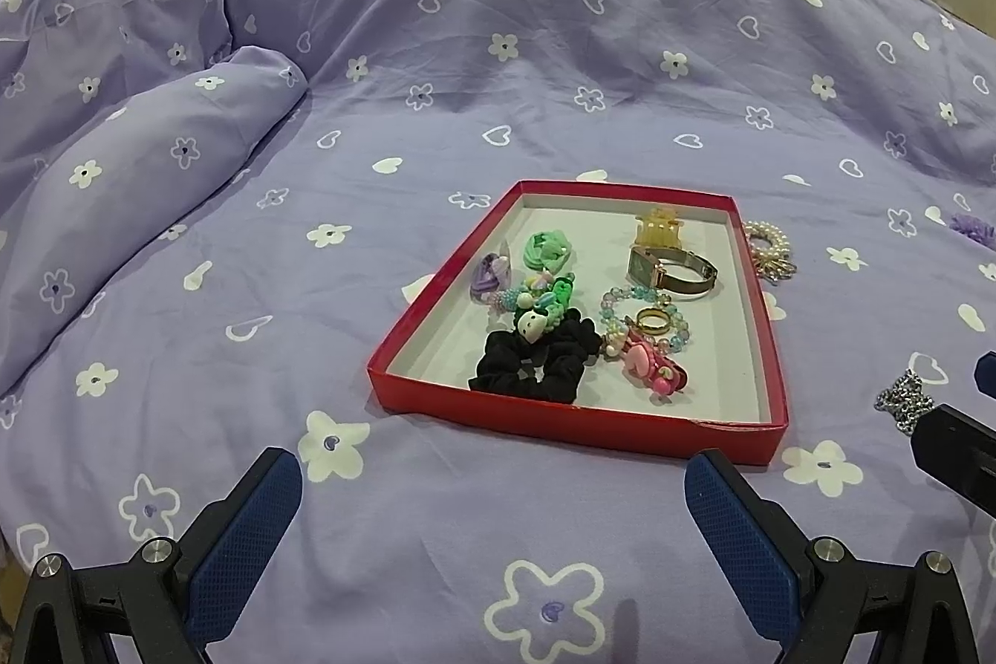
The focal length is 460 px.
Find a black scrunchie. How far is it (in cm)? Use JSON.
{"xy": [574, 340], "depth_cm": 25.3}
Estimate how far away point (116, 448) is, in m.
0.219
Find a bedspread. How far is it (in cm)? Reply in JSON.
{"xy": [471, 612], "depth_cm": 14.2}
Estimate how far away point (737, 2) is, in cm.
48.8
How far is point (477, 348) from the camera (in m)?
0.280
